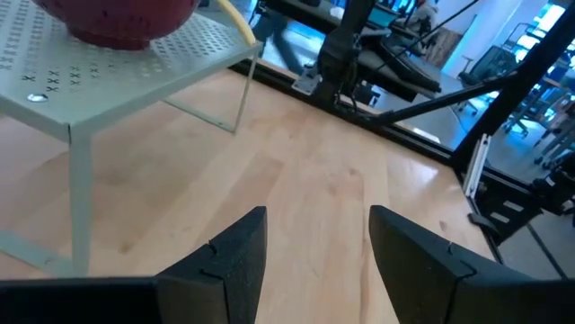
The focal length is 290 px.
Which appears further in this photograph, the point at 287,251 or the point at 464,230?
the point at 464,230

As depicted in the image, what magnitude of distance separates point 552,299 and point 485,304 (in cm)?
1.3

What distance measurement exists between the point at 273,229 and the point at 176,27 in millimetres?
236

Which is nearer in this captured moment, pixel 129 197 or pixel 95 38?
pixel 95 38

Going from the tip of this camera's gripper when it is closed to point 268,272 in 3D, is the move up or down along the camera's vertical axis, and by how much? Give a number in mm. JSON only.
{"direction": "down", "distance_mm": 93}

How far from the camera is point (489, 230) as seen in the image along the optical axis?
1.729ft

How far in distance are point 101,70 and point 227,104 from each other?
35.6cm

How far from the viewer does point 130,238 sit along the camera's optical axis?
0.28 meters

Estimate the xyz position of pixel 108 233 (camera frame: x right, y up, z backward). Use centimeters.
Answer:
(-17.3, -6.5, -27.5)

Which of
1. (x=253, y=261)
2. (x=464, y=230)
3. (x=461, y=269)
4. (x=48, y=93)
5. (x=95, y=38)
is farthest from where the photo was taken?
(x=464, y=230)

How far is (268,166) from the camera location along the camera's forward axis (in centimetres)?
45.1

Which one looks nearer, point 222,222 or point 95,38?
point 95,38

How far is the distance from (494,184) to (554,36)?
1.104 ft

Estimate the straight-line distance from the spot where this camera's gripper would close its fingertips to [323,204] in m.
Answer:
0.32

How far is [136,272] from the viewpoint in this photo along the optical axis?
0.26 metres

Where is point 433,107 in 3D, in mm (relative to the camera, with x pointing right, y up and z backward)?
(328, 131, -661)

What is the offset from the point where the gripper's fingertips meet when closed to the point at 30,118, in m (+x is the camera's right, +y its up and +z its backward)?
(-0.151, 0.044, -0.047)

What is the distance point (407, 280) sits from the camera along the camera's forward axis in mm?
78

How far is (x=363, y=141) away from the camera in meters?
0.65

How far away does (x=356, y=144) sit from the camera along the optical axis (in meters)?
0.62

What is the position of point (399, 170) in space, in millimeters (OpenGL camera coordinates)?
(225, -12, -596)

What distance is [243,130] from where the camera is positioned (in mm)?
509

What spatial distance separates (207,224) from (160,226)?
0.05 metres

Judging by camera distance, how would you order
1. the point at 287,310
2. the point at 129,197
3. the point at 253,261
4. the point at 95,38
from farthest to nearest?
the point at 129,197 > the point at 287,310 > the point at 95,38 > the point at 253,261

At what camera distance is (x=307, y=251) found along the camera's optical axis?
345mm

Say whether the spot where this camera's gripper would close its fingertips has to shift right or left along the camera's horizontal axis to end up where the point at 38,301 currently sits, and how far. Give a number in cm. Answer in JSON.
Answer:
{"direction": "left", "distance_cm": 4.2}

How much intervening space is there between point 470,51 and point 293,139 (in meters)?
5.44
